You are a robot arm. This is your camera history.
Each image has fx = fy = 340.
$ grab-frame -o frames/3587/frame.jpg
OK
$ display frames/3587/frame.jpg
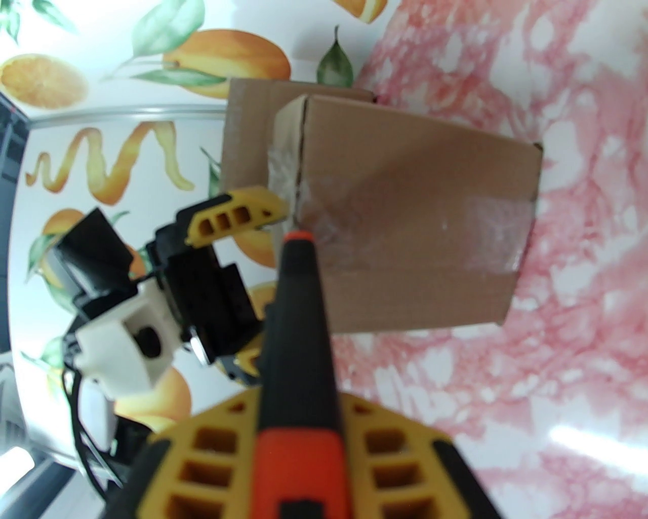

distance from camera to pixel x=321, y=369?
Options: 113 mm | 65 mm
65 mm
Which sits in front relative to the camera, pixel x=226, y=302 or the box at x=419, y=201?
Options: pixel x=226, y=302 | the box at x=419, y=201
the box at x=419, y=201
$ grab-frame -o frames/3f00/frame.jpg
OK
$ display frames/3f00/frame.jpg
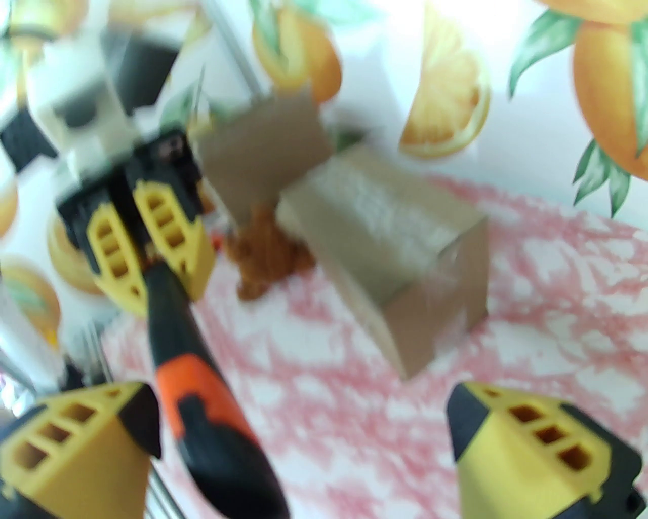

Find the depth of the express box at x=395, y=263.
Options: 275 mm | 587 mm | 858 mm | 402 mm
275 mm
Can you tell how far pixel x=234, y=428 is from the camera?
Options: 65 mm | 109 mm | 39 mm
65 mm
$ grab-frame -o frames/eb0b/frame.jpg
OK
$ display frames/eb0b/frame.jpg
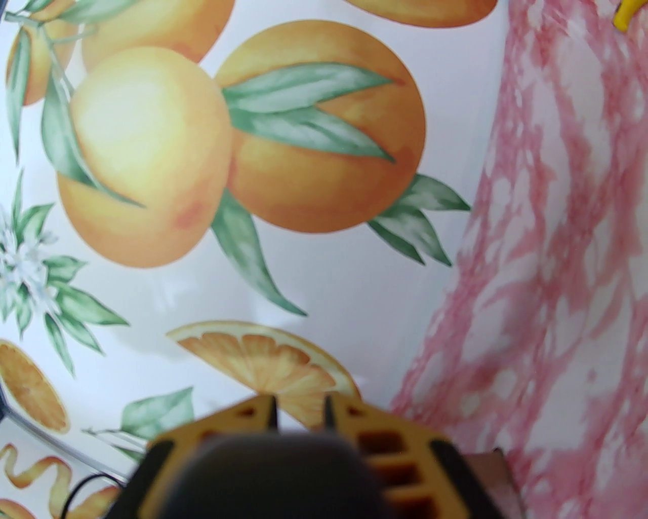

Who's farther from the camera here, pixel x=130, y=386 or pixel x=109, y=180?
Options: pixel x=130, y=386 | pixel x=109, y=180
pixel x=130, y=386
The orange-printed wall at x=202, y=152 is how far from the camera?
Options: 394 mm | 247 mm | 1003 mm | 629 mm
394 mm
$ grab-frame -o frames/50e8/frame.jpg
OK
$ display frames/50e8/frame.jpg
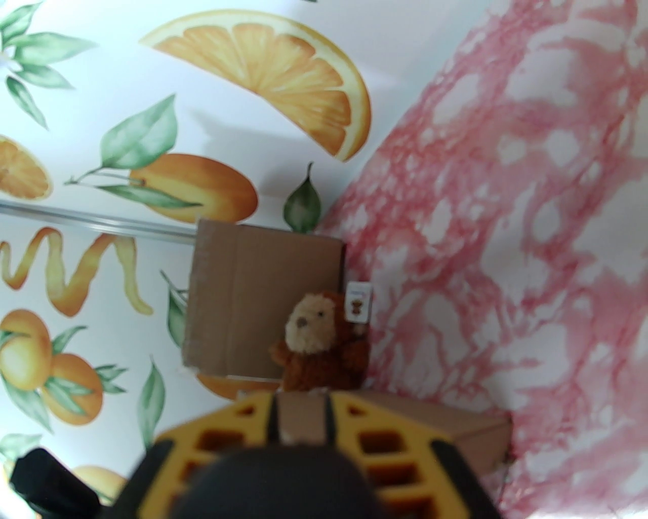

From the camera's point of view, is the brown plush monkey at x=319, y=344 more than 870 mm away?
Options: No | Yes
No
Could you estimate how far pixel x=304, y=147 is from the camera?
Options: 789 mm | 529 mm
529 mm
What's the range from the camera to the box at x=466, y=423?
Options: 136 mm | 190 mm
190 mm
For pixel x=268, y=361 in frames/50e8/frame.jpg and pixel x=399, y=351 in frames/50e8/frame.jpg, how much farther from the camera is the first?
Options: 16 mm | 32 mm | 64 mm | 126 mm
126 mm
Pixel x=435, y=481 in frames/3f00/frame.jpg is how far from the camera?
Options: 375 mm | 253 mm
253 mm
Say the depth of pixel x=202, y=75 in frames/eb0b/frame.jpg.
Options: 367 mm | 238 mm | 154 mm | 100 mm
367 mm
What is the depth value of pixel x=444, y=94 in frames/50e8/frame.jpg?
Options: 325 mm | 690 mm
325 mm
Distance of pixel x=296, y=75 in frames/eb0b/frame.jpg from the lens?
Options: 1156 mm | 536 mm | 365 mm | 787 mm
365 mm
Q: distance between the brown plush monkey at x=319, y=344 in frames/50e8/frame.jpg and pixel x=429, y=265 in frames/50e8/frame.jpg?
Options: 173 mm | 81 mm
173 mm
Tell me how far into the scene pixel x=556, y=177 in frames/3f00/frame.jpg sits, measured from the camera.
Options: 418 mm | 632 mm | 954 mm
418 mm
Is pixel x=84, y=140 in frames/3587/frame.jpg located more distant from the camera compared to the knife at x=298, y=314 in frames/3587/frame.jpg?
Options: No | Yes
Yes
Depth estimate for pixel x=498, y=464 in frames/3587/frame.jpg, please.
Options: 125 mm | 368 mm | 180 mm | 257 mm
180 mm
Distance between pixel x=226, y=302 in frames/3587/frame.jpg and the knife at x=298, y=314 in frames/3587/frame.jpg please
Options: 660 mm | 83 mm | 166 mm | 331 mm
166 mm
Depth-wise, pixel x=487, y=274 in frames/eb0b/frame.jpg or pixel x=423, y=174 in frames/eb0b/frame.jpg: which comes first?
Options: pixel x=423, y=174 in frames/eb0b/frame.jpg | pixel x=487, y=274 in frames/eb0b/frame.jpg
pixel x=487, y=274 in frames/eb0b/frame.jpg
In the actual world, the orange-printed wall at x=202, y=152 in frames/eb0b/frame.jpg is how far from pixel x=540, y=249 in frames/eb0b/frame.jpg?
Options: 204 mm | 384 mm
384 mm
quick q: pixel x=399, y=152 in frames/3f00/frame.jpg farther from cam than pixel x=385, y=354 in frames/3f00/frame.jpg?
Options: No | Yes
Yes
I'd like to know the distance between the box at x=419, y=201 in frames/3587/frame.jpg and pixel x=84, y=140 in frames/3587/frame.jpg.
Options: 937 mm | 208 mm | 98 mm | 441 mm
937 mm
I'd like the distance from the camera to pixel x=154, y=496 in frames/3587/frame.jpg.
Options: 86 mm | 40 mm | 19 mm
40 mm
